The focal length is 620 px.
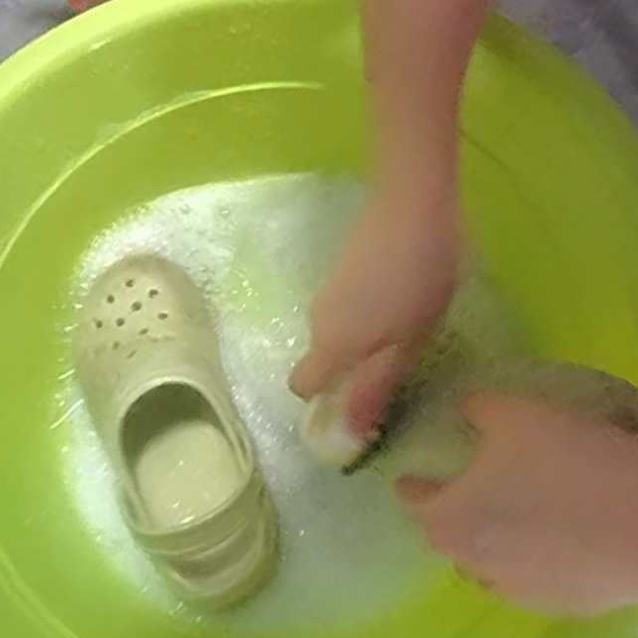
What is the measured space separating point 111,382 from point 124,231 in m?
0.137

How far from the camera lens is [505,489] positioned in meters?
0.241

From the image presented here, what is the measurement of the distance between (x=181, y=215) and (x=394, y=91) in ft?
0.845

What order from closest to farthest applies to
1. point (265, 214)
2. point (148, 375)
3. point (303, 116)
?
point (148, 375)
point (303, 116)
point (265, 214)

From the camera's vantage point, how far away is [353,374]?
32.6 cm

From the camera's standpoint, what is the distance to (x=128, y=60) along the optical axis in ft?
1.373

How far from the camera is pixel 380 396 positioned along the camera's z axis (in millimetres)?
320

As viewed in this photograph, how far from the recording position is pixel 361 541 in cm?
41.6

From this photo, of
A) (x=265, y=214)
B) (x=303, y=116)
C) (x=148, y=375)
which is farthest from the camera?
(x=265, y=214)

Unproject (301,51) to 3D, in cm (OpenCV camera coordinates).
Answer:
(-1.2, -18.6, 43.3)

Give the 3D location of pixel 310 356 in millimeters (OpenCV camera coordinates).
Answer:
(-5, 22, 365)

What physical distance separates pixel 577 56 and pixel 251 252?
1.192ft

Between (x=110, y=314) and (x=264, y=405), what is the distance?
0.133m

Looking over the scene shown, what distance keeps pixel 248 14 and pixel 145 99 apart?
0.311ft

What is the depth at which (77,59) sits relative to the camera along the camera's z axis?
0.404 meters

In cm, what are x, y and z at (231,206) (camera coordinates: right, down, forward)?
(-7.3, -9.4, 51.9)

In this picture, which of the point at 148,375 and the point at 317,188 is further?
the point at 317,188

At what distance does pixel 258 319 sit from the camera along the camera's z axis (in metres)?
0.499

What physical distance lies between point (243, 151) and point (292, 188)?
0.050m

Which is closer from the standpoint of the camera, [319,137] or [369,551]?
[369,551]

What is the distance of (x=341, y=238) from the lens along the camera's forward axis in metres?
0.505

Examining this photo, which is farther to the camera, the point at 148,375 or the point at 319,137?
the point at 319,137

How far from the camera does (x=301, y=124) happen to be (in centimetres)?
47.4
